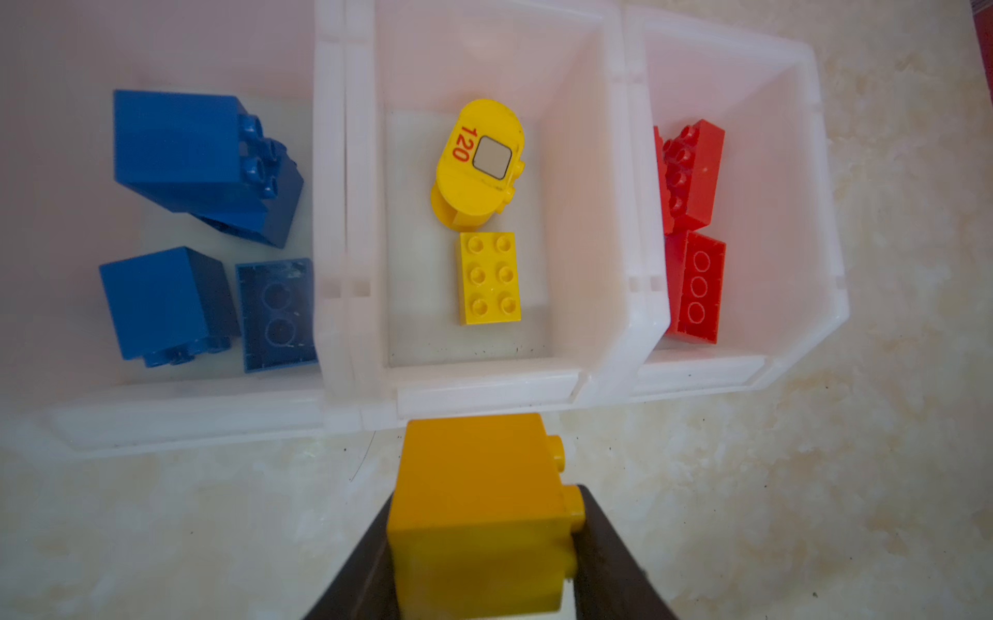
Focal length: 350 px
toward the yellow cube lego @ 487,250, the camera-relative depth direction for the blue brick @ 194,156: farther
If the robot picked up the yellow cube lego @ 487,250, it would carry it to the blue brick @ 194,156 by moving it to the left in the frame.
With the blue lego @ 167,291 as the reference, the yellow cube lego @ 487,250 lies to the right in the picture.
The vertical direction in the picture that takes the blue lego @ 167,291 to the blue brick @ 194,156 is up.
